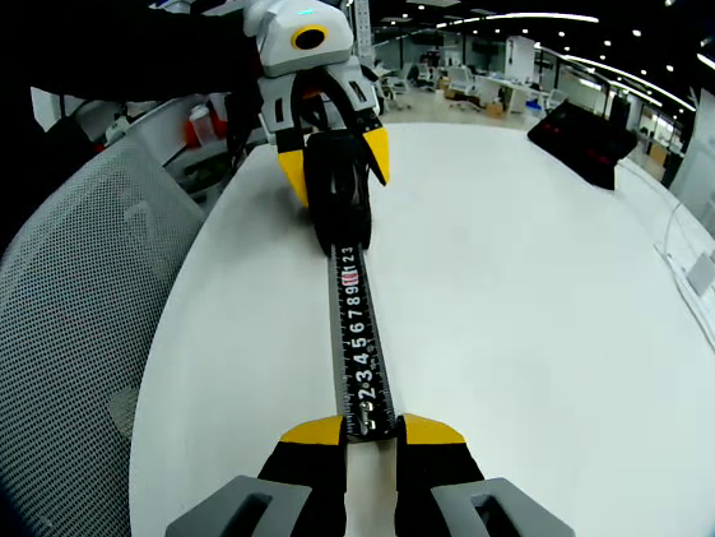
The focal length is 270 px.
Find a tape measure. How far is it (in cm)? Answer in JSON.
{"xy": [367, 411], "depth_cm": 11.7}
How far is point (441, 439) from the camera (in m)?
0.081
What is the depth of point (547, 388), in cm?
12.6
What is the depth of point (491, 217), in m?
0.236
